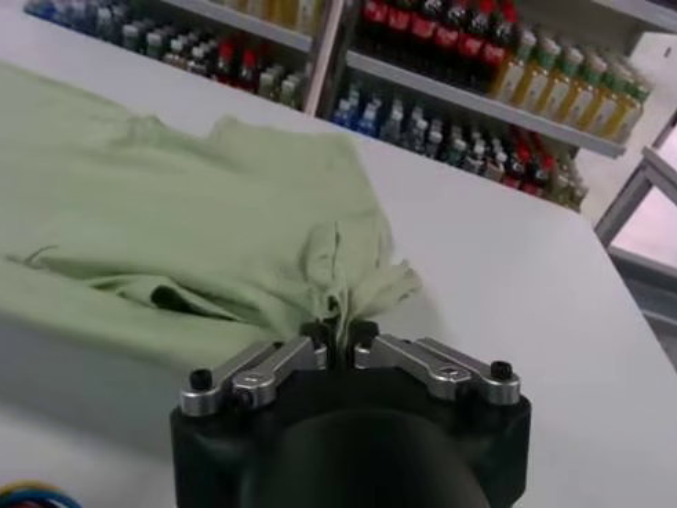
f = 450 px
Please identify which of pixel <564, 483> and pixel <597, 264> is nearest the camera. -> pixel <564, 483>
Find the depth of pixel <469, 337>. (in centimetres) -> approximately 35.9cm
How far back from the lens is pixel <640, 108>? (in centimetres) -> approximately 126.8cm
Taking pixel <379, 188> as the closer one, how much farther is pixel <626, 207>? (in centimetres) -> approximately 70.9cm
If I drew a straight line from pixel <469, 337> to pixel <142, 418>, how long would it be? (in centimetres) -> approximately 24.1cm
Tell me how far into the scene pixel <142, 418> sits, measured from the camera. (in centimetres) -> approximately 23.9cm
